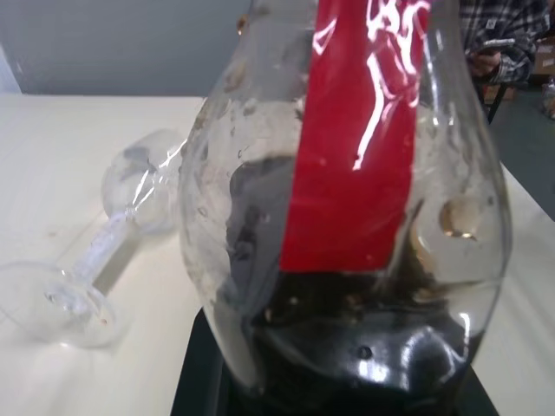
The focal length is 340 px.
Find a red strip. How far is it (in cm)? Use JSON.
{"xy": [351, 182], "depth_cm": 6.2}
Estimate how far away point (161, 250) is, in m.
0.27
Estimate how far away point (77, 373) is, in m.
0.19
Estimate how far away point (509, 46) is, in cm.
98.7
